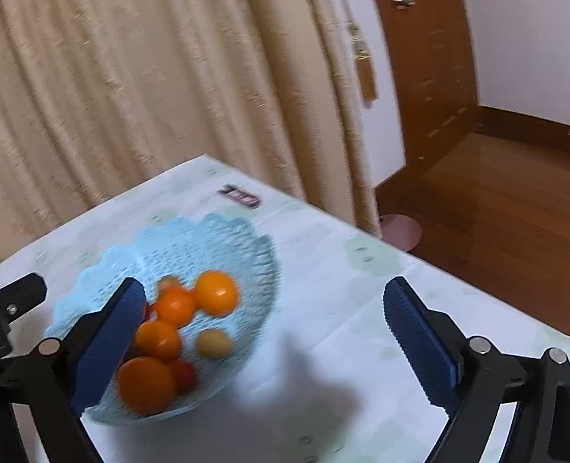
[request] Can you tell if pixel (x=64, y=34) is closer to the camera than pixel (x=388, y=437)?
[reply] Nope
[request] Camera-to-pixel (x=161, y=59) range? No need to be exact.
[reply] 685mm
[request] How far is pixel (x=472, y=268) from where the picture was taken? No need to be exact.
[reply] 1094mm
[request] How far back from the lens is pixel (x=185, y=292)? No need to be exact.
[reply] 249mm
[request] What depth would a depth sensor at the camera report for pixel (x=448, y=367)? No need to be exact.
[reply] 70mm
[request] Taking depth into account, what's the distance between pixel (x=161, y=59) and pixel (x=334, y=58)? No need to be exact.
[reply] 505mm
